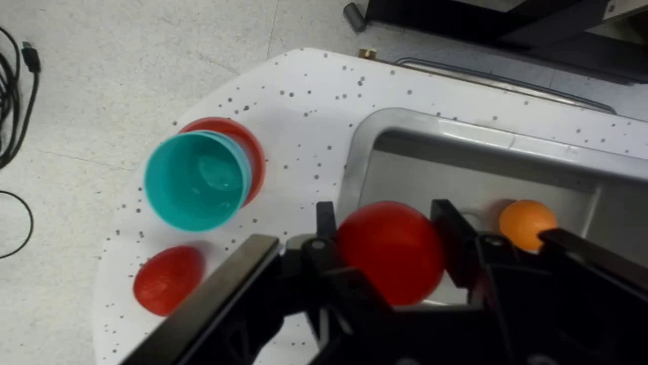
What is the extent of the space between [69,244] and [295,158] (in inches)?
32.31

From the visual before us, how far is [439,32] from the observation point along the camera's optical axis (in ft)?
2.469

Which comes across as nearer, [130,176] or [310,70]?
[310,70]

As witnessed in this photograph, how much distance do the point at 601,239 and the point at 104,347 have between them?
412 mm

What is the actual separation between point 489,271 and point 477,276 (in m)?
0.016

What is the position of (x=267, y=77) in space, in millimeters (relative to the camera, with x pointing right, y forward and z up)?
(-39, 257, 73)

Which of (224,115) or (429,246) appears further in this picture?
(224,115)

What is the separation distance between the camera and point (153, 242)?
0.879 feet

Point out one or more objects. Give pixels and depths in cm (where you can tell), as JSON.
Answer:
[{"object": "sink", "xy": [420, 175], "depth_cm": 32.4}, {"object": "orange ball", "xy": [527, 223], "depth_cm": 30.1}, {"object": "red ball", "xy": [387, 254], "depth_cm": 14.5}, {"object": "teal cup", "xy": [197, 180], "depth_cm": 23.0}, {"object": "red dish", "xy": [255, 157]}]

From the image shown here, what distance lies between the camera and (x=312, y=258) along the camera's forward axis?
116mm

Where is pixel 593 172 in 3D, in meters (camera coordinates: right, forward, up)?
(0.193, 0.266, 0.008)

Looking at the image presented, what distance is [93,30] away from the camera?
2.523 ft

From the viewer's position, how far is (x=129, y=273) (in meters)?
0.271

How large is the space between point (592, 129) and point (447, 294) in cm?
17.6

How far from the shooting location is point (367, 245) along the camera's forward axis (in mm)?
147

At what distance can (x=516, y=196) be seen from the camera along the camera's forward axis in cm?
32.8

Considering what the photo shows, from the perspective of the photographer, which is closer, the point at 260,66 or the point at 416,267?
the point at 416,267

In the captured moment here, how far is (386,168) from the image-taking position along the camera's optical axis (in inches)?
12.70
